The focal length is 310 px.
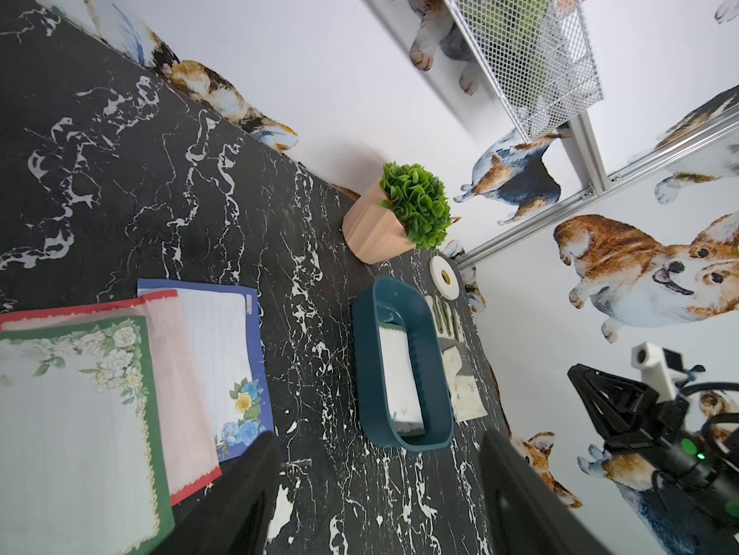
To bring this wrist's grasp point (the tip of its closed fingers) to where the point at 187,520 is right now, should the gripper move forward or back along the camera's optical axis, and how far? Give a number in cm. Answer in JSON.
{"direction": "back", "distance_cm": 3.1}

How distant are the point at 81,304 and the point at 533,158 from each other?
77.8 centimetres

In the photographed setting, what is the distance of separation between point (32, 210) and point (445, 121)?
21.97 inches

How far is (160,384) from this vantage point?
276 millimetres

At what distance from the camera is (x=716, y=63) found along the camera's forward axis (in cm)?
53.5

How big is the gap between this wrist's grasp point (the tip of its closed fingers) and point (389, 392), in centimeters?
40.2

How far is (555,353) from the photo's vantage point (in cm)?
77.2

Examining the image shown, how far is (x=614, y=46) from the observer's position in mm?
484

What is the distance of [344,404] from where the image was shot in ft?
1.39

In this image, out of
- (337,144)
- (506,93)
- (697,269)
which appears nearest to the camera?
(506,93)

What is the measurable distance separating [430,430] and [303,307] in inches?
11.03

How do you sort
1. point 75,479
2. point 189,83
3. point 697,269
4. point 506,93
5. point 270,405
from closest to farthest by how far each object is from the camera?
point 75,479, point 270,405, point 506,93, point 189,83, point 697,269

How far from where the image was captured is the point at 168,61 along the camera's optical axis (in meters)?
0.43

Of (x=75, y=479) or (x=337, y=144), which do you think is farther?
(x=337, y=144)

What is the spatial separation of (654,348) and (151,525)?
0.58m

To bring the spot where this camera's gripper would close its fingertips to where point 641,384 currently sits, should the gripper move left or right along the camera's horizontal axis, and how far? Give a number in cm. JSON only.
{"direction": "right", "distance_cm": 33.4}

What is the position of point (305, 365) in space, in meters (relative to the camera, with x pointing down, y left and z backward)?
(0.105, 0.081, -0.403)

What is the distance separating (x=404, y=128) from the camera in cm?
56.3

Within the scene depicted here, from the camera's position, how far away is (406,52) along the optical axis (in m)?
0.45

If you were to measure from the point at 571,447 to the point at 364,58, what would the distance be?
86.0 centimetres

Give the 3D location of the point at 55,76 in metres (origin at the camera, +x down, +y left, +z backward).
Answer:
(-0.189, 0.315, -0.319)

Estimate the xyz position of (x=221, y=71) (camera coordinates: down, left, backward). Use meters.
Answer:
(-0.275, 0.211, -0.445)

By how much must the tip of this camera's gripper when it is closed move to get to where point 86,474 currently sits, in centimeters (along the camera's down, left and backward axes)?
(7.8, 19.9, -12.8)

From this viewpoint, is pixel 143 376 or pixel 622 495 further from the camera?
pixel 622 495

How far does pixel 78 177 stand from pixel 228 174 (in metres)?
0.16

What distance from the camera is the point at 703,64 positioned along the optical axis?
0.53 metres

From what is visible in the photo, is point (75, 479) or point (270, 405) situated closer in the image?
point (75, 479)
